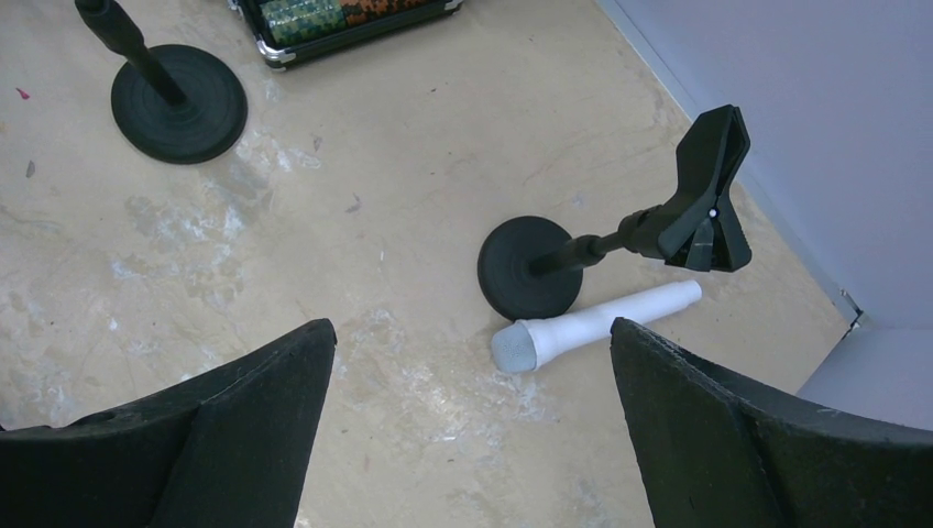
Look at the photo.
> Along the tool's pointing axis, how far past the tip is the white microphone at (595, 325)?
I'd say 19.6 cm.
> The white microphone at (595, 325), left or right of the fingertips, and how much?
Approximately 11.9 cm to the right.
